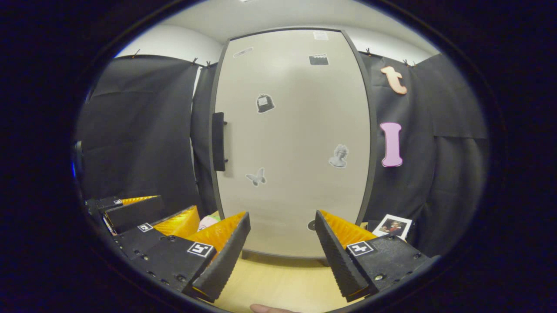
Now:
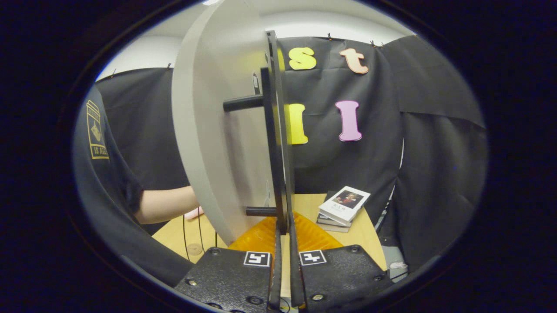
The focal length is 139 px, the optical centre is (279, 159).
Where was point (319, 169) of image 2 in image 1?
hidden
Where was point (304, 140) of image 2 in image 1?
hidden
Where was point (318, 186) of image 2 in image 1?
hidden
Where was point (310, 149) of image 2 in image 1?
hidden
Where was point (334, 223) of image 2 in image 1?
hidden
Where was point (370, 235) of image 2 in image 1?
hidden
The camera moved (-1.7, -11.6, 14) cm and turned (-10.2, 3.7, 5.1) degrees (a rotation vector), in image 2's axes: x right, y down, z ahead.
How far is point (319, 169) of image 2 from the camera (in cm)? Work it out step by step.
In image 1: hidden, so can't triangulate
Depth by eye ≈ 94.4 cm
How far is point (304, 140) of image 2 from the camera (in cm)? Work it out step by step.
In image 1: hidden, so can't triangulate
Depth by eye ≈ 92.1 cm
